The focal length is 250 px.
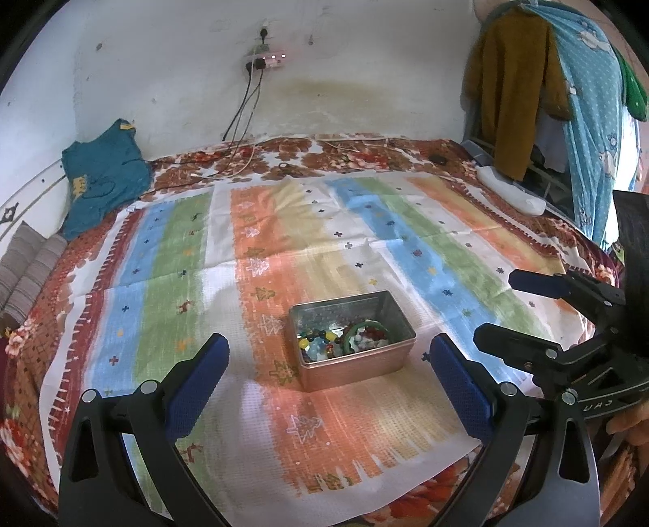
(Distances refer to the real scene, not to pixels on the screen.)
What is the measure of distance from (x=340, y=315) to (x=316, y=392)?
113mm

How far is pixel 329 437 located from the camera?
0.229 metres

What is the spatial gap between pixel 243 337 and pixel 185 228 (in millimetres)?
375

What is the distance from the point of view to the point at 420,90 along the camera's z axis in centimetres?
100.3

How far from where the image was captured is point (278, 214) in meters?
0.617

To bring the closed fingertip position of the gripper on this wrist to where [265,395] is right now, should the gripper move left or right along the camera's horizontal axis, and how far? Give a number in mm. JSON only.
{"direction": "left", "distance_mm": 76}

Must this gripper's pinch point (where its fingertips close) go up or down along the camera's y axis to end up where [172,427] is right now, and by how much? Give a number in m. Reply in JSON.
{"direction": "down", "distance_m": 0.017}

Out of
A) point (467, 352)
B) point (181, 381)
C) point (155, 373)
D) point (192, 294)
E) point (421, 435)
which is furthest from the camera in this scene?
point (192, 294)

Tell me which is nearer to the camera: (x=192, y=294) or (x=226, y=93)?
(x=192, y=294)

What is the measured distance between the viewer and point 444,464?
189 mm

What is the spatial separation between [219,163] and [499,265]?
100.7cm

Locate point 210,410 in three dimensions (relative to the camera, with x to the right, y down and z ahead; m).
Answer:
(-0.142, 0.173, 0.239)

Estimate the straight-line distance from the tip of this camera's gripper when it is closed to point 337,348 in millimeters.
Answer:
216

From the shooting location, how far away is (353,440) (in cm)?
22.6

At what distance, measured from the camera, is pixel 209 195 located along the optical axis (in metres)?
0.682

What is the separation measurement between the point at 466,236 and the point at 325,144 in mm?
728

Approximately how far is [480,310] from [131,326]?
0.624m

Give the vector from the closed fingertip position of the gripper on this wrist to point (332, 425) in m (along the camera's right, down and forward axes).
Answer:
(0.004, 0.145, 0.112)

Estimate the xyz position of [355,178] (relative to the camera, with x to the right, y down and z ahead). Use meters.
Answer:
(0.097, -0.317, 0.849)

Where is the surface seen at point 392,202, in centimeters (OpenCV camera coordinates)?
(19.5, -19.9, 72.6)

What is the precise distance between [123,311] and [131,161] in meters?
0.757

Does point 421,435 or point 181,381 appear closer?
point 181,381

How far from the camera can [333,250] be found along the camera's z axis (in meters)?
0.509

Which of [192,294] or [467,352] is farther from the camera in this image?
[192,294]

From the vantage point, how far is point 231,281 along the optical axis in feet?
1.378

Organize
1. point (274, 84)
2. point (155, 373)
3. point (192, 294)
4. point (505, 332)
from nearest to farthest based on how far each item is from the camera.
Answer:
point (505, 332) < point (155, 373) < point (192, 294) < point (274, 84)

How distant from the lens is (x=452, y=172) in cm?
103.6
